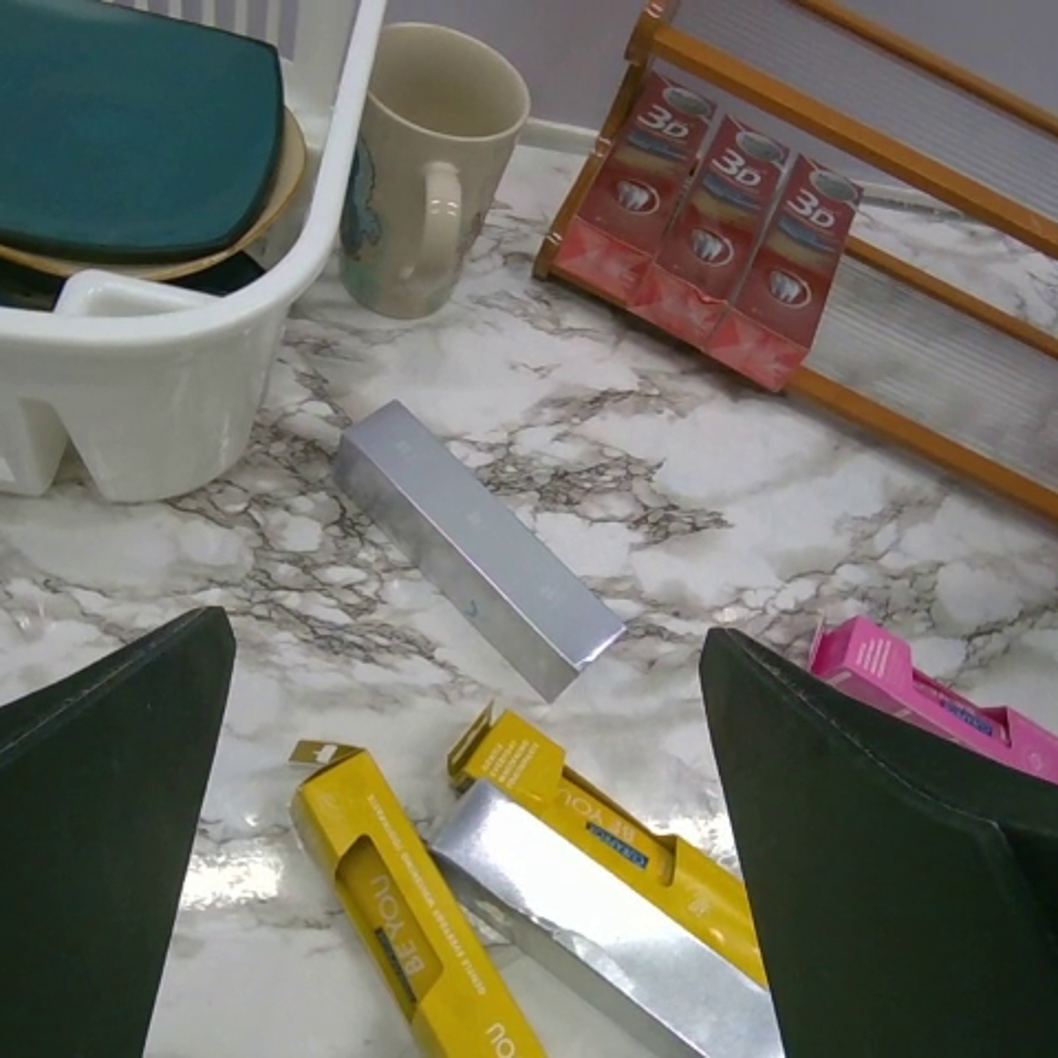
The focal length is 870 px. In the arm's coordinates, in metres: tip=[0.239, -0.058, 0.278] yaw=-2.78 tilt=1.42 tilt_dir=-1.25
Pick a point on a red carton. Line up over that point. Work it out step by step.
Red carton: pixel (765, 331)
Spot straight below the gripper: (328, 885)
Error right in the image ≈ 0.228 m
Error up in the image ≈ 0.319 m
Image right, in the arm's axes = (cos(yaw), sin(yaw)) = (cos(-2.78), sin(-2.78)) = (-0.935, -0.354)
Image up, in the arm's axes = (-sin(yaw), cos(yaw)) = (0.354, -0.935)
Move = error right · image right + error up · image up = 0.228 · (-0.935, -0.354) + 0.319 · (0.354, -0.935) = (-0.100, -0.379) m
Goal = tip + move = (0.239, -0.058) + (-0.100, -0.379) = (0.139, -0.437) m
Distance to move = √((-0.100)² + (-0.379)²) = 0.392 m
Already lined up (within 0.02 m)? 0.392 ≥ 0.02, so no
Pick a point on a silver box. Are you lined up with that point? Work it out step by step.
Silver box: pixel (468, 541)
Spot straight below the gripper: (328, 885)
Error right in the image ≈ 0.049 m
Error up in the image ≈ 0.156 m
Image right, in the arm's axes = (cos(yaw), sin(yaw)) = (cos(-2.78), sin(-2.78)) = (-0.935, -0.354)
Image up, in the arm's axes = (-sin(yaw), cos(yaw)) = (0.354, -0.935)
Move = error right · image right + error up · image up = 0.049 · (-0.935, -0.354) + 0.156 · (0.354, -0.935) = (0.009, -0.163) m
Goal = tip + move = (0.239, -0.058) + (0.009, -0.163) = (0.248, -0.221) m
Distance to move = √(0.009² + (-0.163)²) = 0.163 m
Lined up (within 0.02 m)? 0.163 ≥ 0.02, so no
